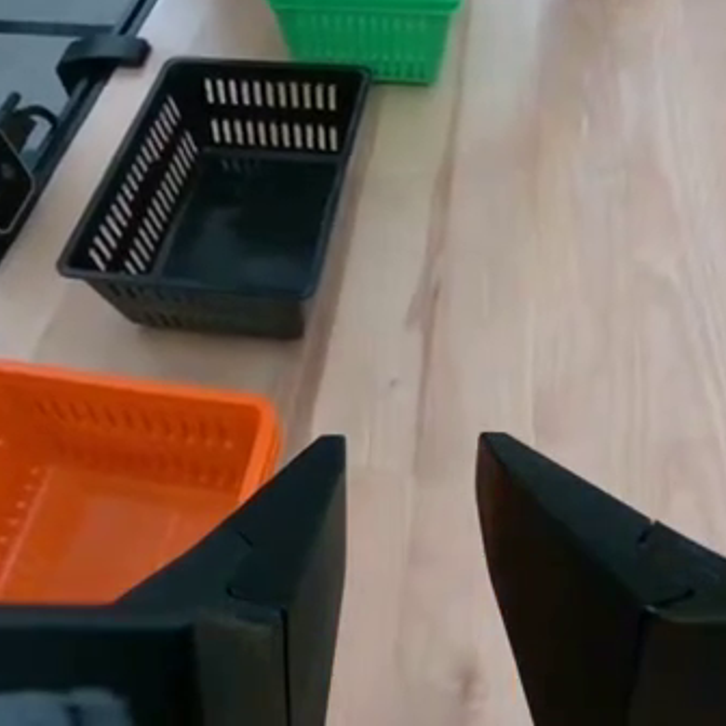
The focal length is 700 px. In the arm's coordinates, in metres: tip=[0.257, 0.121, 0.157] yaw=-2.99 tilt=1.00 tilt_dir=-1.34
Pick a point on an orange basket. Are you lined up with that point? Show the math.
Orange basket: at (83, 467)
Going straight down, the gripper lands at: (429, 679)
Offset right in the image ≈ -0.134 m
Offset up in the image ≈ 0.077 m
Image right, in the arm's axes = (cos(yaw), sin(yaw)) = (cos(-2.99), sin(-2.99)) = (-0.989, -0.151)
Image up, in the arm's axes = (-sin(yaw), cos(yaw)) = (0.151, -0.989)
Move = offset right × image right + offset up × image up = -0.134 × (-0.989, -0.151) + 0.077 × (0.151, -0.989) = (0.144, -0.056) m
Goal = tip + move = (0.257, 0.121) + (0.144, -0.056) = (0.401, 0.065) m
Distance to move = √(0.144² + (-0.056)²) = 0.155 m
Lined up (within 0.02 m)? 0.155 ≥ 0.02, so no
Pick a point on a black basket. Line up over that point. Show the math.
Black basket: at (202, 232)
Going straight down, the gripper lands at: (429, 679)
Offset right in the image ≈ -0.104 m
Offset up in the image ≈ 0.218 m
Image right, in the arm's axes = (cos(yaw), sin(yaw)) = (cos(-2.99), sin(-2.99)) = (-0.989, -0.151)
Image up, in the arm's axes = (-sin(yaw), cos(yaw)) = (0.151, -0.989)
Move = offset right × image right + offset up × image up = -0.104 × (-0.989, -0.151) + 0.218 × (0.151, -0.989) = (0.136, -0.200) m
Goal = tip + move = (0.257, 0.121) + (0.136, -0.200) = (0.393, -0.079) m
Distance to move = √(0.136² + (-0.200)²) = 0.242 m
Lined up already (within 0.02 m)? 0.242 ≥ 0.02, so no
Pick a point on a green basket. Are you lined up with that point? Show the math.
Green basket: at (366, 1)
Going straight down, the gripper lands at: (429, 679)
Offset right in the image ≈ -0.010 m
Offset up in the image ≈ 0.327 m
Image right, in the arm's axes = (cos(yaw), sin(yaw)) = (cos(-2.99), sin(-2.99)) = (-0.989, -0.151)
Image up, in the arm's axes = (-sin(yaw), cos(yaw)) = (0.151, -0.989)
Move = offset right × image right + offset up × image up = -0.010 × (-0.989, -0.151) + 0.327 × (0.151, -0.989) = (0.059, -0.322) m
Goal = tip + move = (0.257, 0.121) + (0.059, -0.322) = (0.316, -0.201) m
Distance to move = √(0.059² + (-0.322)²) = 0.327 m
Lined up (within 0.02 m)? 0.327 ≥ 0.02, so no
